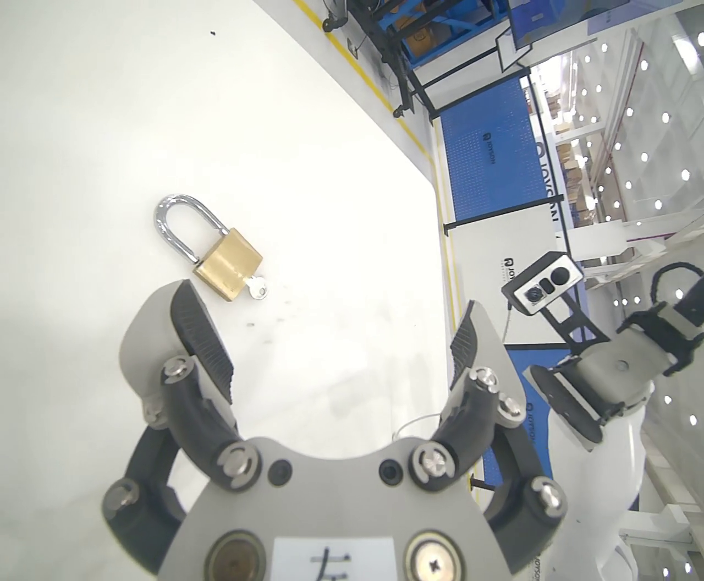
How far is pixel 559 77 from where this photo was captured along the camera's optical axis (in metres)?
3.19

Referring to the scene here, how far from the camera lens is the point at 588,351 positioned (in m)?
0.21

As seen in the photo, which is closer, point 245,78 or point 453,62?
point 245,78

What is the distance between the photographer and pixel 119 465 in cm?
14.1

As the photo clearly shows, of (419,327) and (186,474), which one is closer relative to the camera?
(186,474)

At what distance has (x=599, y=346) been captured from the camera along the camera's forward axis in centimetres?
20.6

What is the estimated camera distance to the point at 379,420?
1.206 ft

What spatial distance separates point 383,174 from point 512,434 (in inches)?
17.03

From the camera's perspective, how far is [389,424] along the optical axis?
38.7 centimetres

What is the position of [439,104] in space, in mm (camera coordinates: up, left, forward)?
(2266, -1190, 3110)

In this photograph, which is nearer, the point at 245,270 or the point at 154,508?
the point at 154,508

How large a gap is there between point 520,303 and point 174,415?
0.932 ft

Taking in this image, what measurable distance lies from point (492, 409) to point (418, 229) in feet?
1.68

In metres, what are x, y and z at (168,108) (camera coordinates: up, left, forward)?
(0.127, 0.122, 0.175)

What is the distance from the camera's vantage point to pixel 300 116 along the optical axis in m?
0.28

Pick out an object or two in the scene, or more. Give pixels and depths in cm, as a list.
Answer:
- table [286,132]: 26.4 cm

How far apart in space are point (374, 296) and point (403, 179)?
265 mm

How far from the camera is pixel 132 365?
0.07 m
